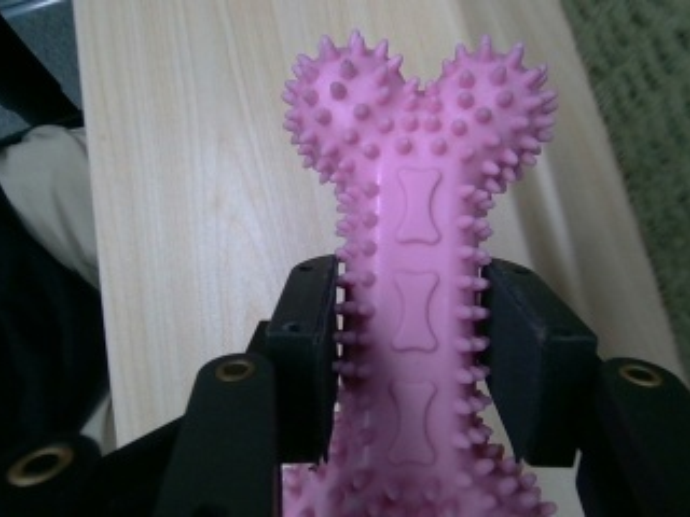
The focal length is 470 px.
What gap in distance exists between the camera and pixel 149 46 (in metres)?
0.241

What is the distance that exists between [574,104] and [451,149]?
0.487ft

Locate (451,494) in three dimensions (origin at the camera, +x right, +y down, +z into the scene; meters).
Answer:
(0.017, 0.037, 0.072)

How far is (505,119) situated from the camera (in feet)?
0.259

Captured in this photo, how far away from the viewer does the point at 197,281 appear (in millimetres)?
211

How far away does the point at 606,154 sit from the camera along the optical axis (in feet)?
0.618

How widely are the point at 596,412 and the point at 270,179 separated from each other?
17.4 cm

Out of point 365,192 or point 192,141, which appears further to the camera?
point 192,141

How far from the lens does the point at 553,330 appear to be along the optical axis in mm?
68

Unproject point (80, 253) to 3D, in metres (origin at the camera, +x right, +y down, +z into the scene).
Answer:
(-0.179, -0.004, 0.322)

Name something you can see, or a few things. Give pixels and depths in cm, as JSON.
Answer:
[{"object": "pink spiky bone toy", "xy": [415, 291], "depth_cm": 7.7}]

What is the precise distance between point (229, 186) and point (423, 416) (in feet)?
0.551

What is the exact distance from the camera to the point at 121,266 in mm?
219

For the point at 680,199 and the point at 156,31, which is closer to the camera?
the point at 680,199

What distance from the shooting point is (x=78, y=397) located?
309 mm

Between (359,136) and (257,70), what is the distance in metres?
0.168

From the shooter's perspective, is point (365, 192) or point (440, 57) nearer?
point (365, 192)

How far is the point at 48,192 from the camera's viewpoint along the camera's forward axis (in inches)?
12.58
